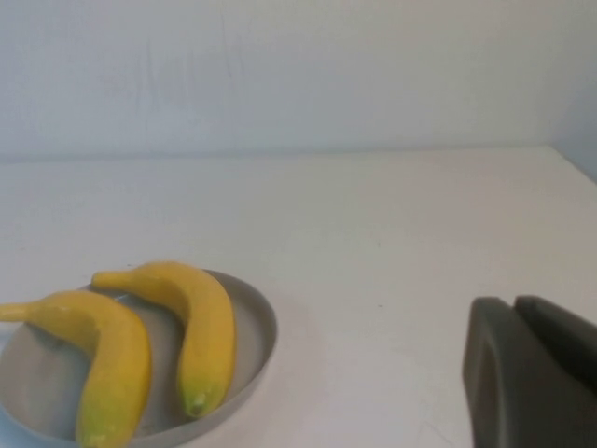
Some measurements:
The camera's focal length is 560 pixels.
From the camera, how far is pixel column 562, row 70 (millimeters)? Approximately 726 mm
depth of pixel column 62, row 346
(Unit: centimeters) Approximately 41.1 cm
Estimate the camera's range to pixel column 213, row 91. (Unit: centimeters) Approximately 70.8 cm
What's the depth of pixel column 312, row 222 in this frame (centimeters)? Approximately 59.2 cm
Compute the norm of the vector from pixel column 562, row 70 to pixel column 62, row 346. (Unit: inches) Approximately 26.2 in
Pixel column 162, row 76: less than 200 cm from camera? Yes
